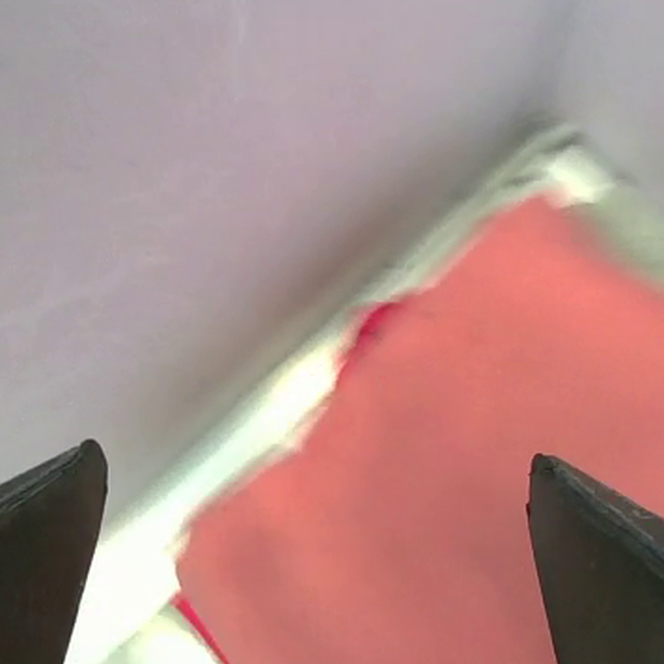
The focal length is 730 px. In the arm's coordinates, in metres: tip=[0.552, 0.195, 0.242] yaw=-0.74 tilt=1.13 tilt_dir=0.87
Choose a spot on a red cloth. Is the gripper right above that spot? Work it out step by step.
Red cloth: at (360, 581)
Spot straight below the gripper: (359, 518)
Offset right in the picture ≈ 0.000 m
Offset up in the picture ≈ -0.024 m
Picture right, in the arm's axes = (cos(yaw), sin(yaw)) = (cos(-0.74), sin(-0.74)) = (0.738, -0.674)
Picture up, in the arm's axes = (-sin(yaw), cos(yaw)) = (0.674, 0.738)
Move = offset right × picture right + offset up × picture up = 0.000 × (0.738, -0.674) + (-0.024) × (0.674, 0.738) = (-0.016, -0.018) m
Target = tip + move = (0.552, 0.195) + (-0.016, -0.018) = (0.536, 0.177) m
Distance to move = √((-0.016)² + (-0.018)²) = 0.024 m
Lined up (within 0.02 m)? 0.024 ≥ 0.02, so no
